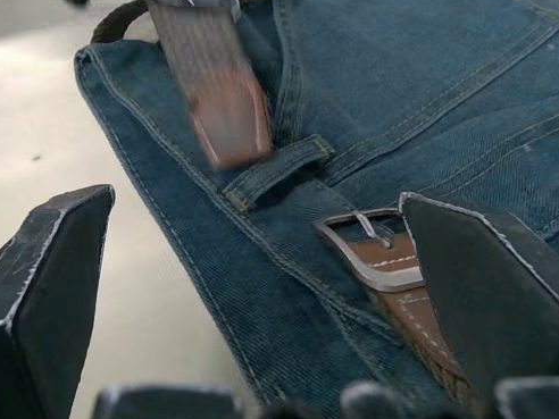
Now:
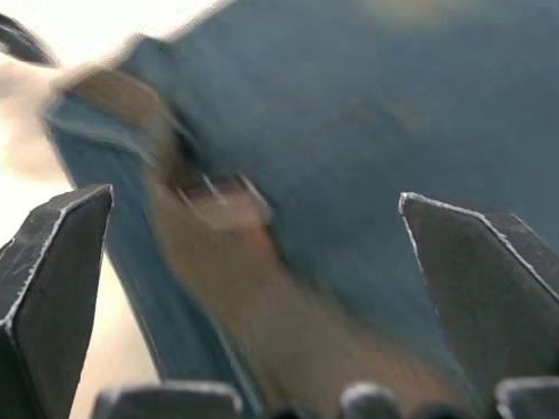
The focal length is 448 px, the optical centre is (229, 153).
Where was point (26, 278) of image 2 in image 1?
on the gripper
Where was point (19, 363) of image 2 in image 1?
on the gripper
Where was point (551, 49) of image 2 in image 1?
out of view
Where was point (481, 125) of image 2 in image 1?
out of view
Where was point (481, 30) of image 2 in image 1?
out of view
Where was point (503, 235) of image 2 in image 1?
on the gripper
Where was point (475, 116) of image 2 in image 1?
out of view
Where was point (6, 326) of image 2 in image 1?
on the gripper
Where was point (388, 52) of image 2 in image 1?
out of view
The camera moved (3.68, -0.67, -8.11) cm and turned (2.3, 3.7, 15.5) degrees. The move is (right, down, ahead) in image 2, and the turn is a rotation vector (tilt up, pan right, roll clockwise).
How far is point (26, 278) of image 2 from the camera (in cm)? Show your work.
In image 1: it moves with the camera, so can't triangulate
Depth ~ 6.3 cm
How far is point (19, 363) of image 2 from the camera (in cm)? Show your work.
In image 1: it moves with the camera, so can't triangulate
Depth ~ 6.0 cm
